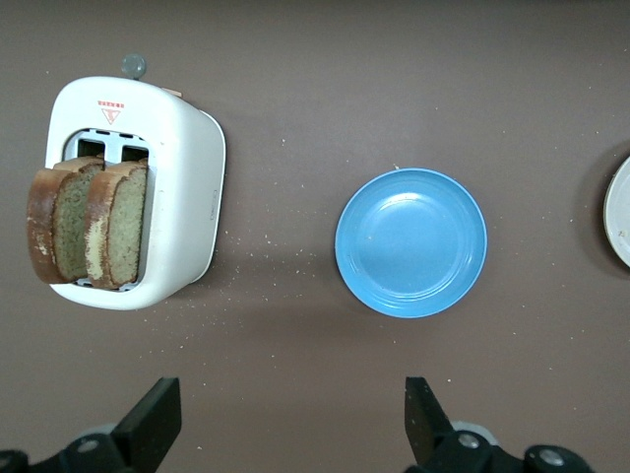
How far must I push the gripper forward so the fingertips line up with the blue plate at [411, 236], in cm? 35.7 centimeters
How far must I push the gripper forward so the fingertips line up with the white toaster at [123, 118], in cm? 19.6 centimeters
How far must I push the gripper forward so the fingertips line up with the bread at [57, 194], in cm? 13.6 centimeters
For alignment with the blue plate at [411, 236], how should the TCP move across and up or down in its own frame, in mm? Right by 136 millimeters, up by 36 millimeters
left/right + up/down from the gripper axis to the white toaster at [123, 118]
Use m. Left by 0.168 meters, up by 0.157 meters
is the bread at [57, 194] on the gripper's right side No
